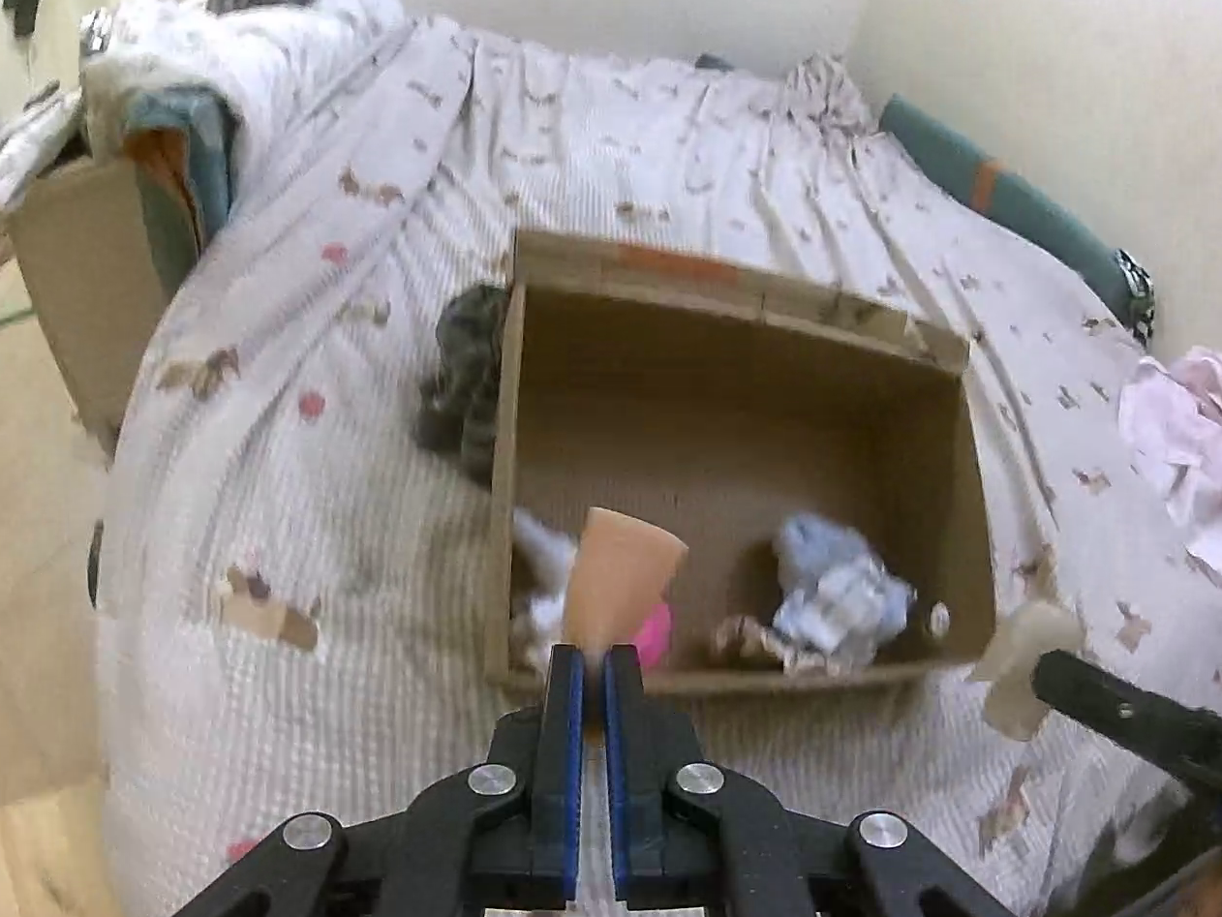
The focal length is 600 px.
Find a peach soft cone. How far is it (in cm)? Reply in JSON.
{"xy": [623, 577], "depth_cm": 13.2}
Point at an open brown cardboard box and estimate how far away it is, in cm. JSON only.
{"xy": [971, 514], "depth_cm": 31.5}
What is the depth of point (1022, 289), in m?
0.871
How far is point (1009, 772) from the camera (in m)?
0.302
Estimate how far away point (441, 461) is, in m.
0.389
